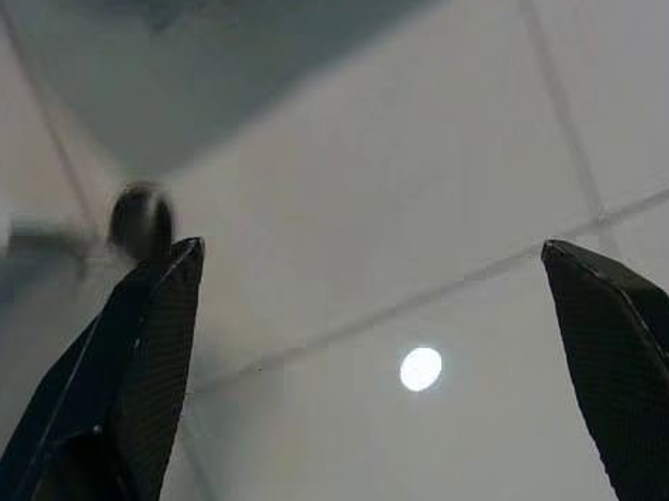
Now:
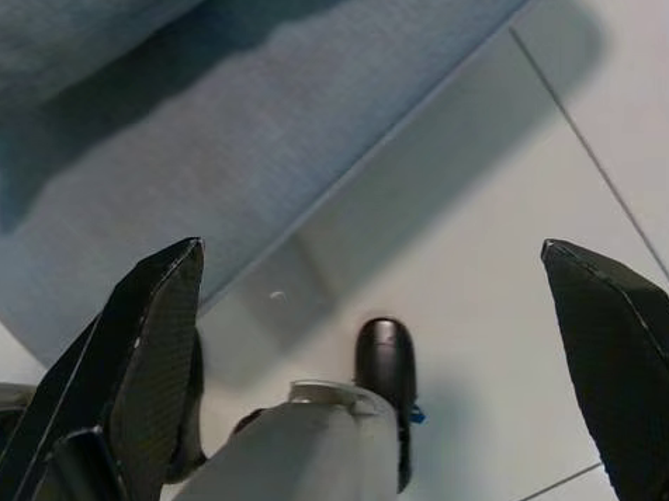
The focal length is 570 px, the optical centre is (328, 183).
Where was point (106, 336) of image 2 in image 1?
on the gripper
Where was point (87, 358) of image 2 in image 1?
on the gripper
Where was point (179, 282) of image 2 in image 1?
on the gripper
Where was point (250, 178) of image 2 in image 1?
out of view
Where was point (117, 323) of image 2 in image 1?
on the gripper
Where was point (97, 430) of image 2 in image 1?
on the gripper
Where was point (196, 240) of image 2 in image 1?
on the gripper
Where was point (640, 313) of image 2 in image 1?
on the gripper
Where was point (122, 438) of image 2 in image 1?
on the gripper
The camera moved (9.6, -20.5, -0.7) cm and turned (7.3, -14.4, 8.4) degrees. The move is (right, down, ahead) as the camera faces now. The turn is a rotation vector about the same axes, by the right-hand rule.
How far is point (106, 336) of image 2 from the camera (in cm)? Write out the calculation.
Same point in image 1: it moves with the camera, so can't triangulate
Depth ≈ 7.9 cm
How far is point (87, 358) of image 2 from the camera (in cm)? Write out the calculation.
Same point in image 1: it moves with the camera, so can't triangulate
Depth ≈ 7.6 cm
